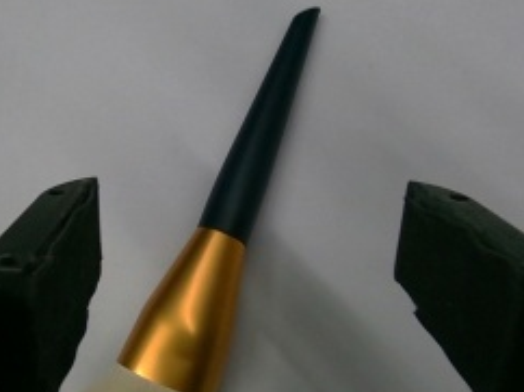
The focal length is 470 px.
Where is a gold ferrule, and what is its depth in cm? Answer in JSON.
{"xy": [176, 347], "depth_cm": 13.0}
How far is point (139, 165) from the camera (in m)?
0.18
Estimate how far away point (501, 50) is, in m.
0.17
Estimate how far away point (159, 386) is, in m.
0.12
